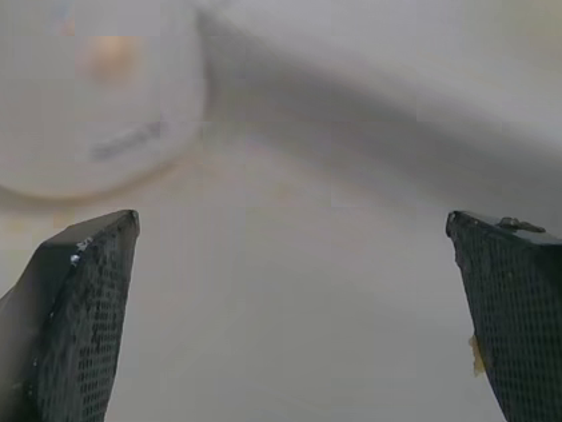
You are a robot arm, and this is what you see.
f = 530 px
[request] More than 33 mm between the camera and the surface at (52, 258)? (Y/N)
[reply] Y.
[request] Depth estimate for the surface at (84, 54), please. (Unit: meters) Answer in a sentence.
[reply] The camera sees the surface at (84, 54) at a depth of 0.210 m.
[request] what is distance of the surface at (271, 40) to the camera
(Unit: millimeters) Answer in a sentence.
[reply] Seen from the camera, the surface at (271, 40) lies at a depth of 336 mm.
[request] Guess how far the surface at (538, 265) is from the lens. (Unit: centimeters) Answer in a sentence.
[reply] From the lens, the surface at (538, 265) is about 7.5 cm away.
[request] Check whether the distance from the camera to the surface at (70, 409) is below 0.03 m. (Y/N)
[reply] N.
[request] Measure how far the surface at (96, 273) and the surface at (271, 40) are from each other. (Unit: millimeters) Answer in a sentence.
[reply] A string stretched from the surface at (96, 273) to the surface at (271, 40) would measure 287 mm.
